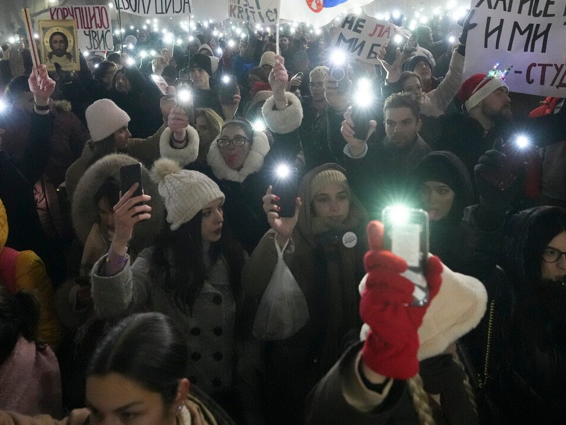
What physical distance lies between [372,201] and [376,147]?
0.64 meters

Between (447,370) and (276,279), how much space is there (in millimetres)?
1248

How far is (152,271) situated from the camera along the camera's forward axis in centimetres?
298

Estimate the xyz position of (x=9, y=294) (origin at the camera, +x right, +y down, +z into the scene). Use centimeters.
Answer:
(-114, 34, 228)

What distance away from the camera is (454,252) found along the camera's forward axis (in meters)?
3.16

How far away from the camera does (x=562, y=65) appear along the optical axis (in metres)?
4.25

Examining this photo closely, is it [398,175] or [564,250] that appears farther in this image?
[398,175]

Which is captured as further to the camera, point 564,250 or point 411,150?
point 411,150

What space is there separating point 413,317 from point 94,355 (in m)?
1.14

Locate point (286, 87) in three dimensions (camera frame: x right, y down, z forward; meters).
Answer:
(0.04, -1.35, 5.51)

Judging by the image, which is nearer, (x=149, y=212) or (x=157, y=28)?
(x=149, y=212)

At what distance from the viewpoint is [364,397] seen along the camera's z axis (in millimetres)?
1493

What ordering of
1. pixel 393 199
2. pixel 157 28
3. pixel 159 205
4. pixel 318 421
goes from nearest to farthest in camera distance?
pixel 318 421
pixel 159 205
pixel 393 199
pixel 157 28

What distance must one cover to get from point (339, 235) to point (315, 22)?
16.0 feet

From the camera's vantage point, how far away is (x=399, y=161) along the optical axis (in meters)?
4.32

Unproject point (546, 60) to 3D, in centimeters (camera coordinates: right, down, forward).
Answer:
(229, -132, 432)

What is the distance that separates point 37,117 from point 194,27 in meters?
34.8

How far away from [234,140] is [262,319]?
180cm

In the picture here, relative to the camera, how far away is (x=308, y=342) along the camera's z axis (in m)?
3.34

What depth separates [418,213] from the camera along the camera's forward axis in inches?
52.8

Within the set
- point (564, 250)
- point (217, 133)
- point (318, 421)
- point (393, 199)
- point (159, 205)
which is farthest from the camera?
point (217, 133)

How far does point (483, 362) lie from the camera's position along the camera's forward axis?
8.66 ft

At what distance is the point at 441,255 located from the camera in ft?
10.6
